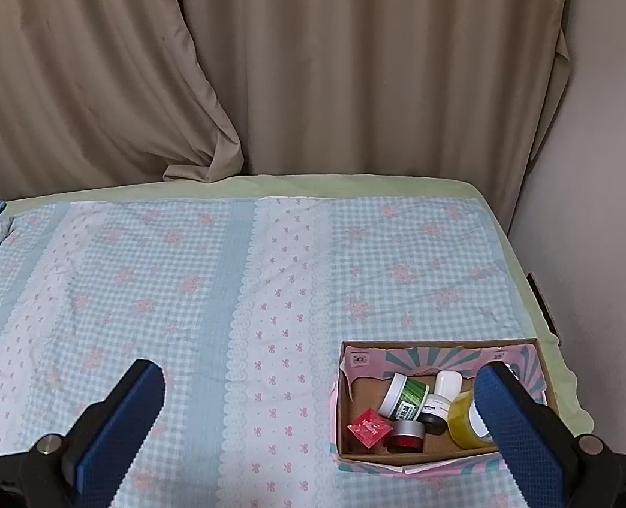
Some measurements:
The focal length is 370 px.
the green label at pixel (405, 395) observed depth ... 47.5 cm.
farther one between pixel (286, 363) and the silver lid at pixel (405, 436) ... Pixel (286, 363).
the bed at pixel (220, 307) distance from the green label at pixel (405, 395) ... 37.6 cm.
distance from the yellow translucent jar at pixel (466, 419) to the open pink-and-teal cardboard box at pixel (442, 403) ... 5.0 cm.
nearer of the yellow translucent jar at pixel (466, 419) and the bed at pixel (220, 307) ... The yellow translucent jar.
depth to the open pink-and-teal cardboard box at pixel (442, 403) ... 47.6 cm.
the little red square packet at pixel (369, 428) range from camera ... 41.0 cm.
